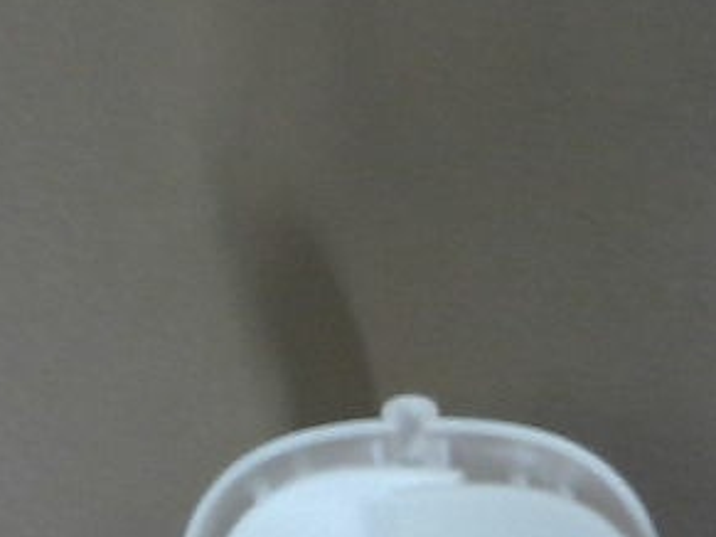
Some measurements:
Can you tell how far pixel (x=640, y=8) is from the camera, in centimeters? approximately 15.1 centimeters
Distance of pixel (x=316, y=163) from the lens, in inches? approximately 6.2 inches
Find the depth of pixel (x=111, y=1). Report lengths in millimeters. approximately 146 millimeters
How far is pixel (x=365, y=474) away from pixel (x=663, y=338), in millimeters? approximately 56 millimeters
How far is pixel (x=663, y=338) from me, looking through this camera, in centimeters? approximately 17.1 centimeters
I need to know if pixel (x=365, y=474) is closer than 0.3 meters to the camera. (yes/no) yes
